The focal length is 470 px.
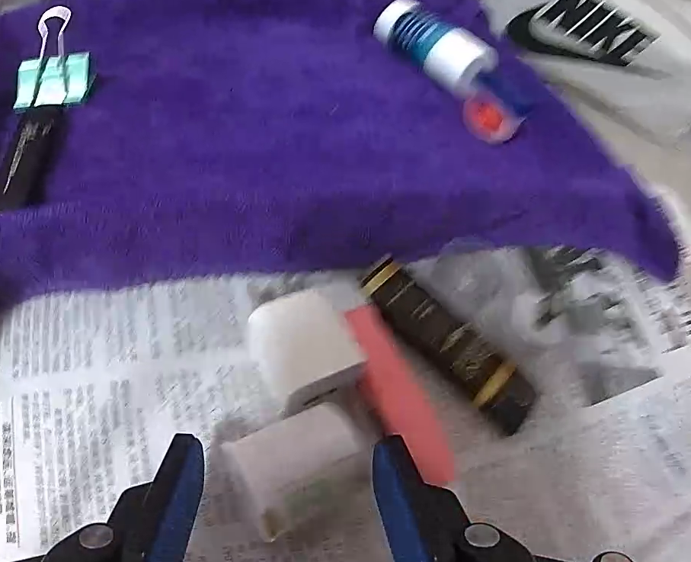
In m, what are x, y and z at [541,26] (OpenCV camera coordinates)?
(0.155, -0.197, 0.300)

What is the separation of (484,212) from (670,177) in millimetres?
264

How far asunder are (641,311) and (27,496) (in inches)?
10.88

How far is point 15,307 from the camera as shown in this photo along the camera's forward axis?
140 mm

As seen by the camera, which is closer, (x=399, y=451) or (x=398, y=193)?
(x=399, y=451)

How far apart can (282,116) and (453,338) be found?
0.450 feet

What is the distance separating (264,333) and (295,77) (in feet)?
0.57

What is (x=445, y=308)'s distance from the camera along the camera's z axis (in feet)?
0.55

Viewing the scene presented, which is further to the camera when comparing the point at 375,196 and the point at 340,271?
the point at 340,271

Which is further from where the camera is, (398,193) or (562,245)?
(562,245)

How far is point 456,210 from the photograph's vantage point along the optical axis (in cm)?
17.2

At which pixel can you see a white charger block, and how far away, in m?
(295,473), 0.097 m

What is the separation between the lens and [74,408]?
0.13m

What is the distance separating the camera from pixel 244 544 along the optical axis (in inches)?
4.56

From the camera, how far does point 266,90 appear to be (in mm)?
234

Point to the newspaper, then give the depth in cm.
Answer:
(6,408), 12.0 cm

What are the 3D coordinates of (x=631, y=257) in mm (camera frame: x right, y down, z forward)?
(158, -17, 223)

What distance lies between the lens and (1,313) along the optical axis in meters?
0.14

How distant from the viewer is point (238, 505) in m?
0.12
